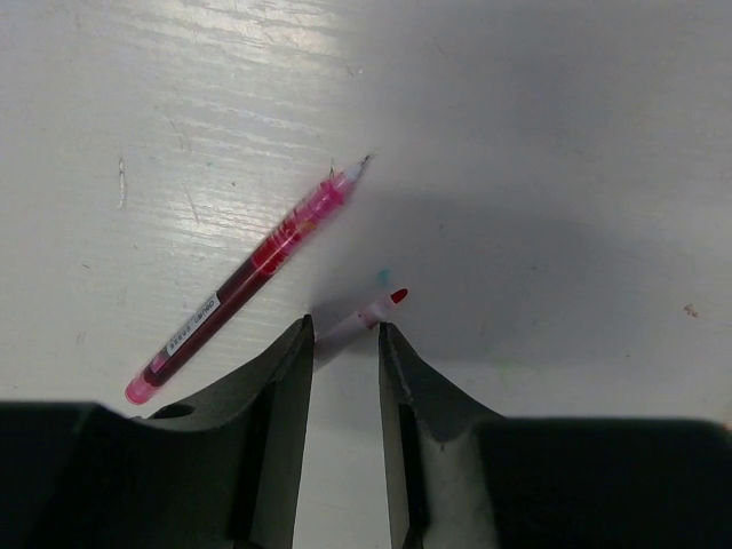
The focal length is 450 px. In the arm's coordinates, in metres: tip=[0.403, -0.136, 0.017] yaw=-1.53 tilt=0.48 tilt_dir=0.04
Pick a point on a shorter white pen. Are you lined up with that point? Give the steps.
Shorter white pen: at (332, 343)
Spot straight below the gripper: (347, 322)
Gap right in the image: about -0.005 m
Gap up in the image: about -0.009 m
Image right, in the arm's axes = (cos(yaw), sin(yaw)) = (cos(-1.53), sin(-1.53)) = (0.041, -0.999)
Image up, in the arm's axes = (-sin(yaw), cos(yaw)) = (0.999, 0.041)
Move = gap right * image right + gap up * image up = -0.005 * (0.041, -0.999) + (-0.009) * (0.999, 0.041) = (-0.009, 0.005) m
Target = tip + move = (0.403, -0.136) + (-0.009, 0.005) = (0.394, -0.131) m
Distance to move = sqrt((-0.009)^2 + 0.005^2) = 0.010 m
Lined up (within 0.02 m)? 0.010 < 0.02, so yes
